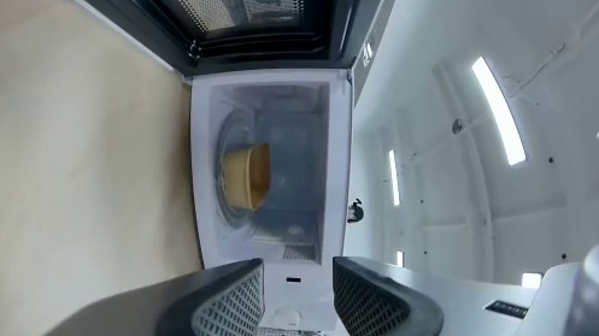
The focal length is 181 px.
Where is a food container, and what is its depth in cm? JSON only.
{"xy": [246, 179], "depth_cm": 28.1}
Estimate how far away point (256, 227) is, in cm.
39.3
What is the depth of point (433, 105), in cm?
292.7
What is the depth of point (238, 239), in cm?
32.5
